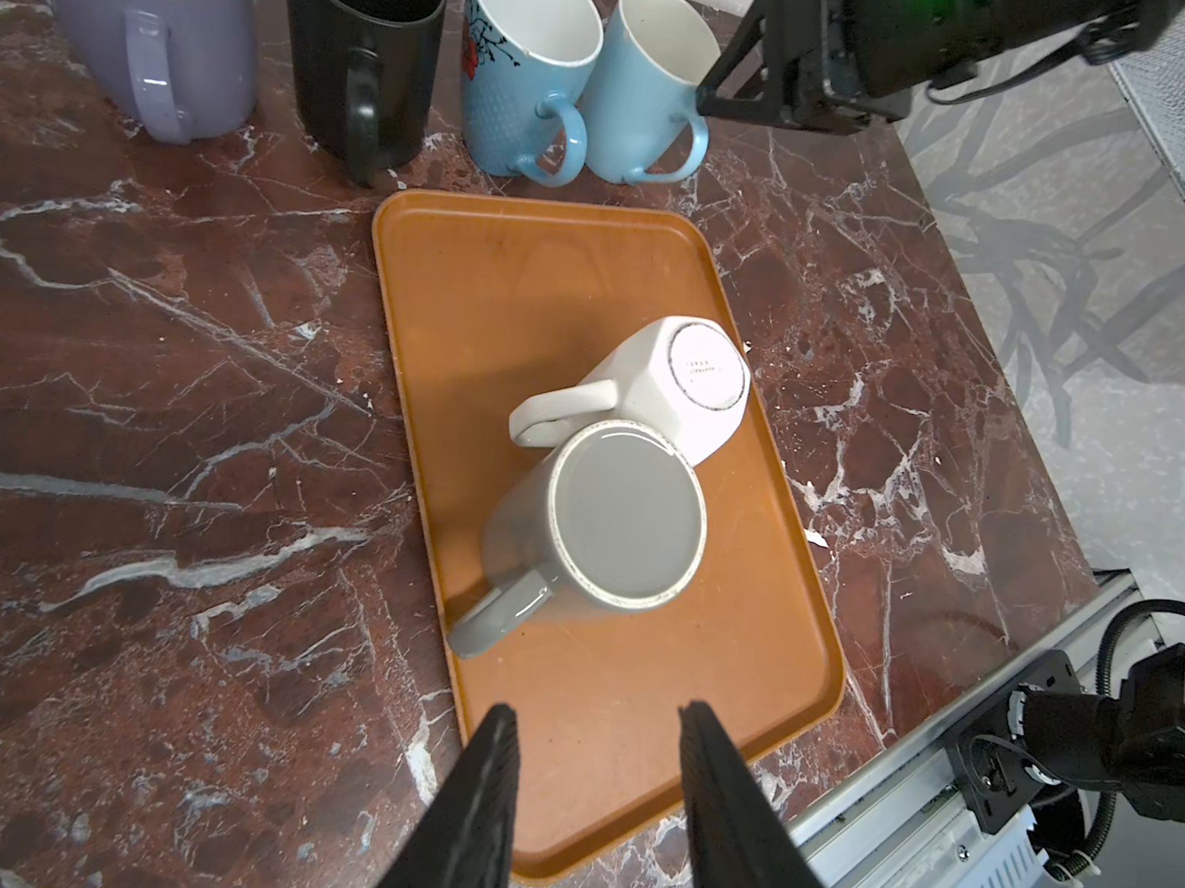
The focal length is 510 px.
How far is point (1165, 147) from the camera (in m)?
0.457
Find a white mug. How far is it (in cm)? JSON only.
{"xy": [671, 381], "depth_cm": 24.9}
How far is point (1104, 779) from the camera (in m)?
0.371
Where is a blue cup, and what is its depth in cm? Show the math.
Position in the image: (534, 31)
Edges: (462, 85), (583, 87)
Size in pixels = sqrt((583 - 462)^2 + (87 - 85)^2) = 121 px
Real size: about 7.7 cm
Distance from the camera = focal length * real size / size in pixels = 510 * 7.7 / 121 = 32.5 cm
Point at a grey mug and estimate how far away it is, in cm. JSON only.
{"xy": [595, 533], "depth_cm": 20.5}
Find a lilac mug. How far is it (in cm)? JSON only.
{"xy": [165, 47], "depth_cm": 23.3}
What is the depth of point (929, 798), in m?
0.383
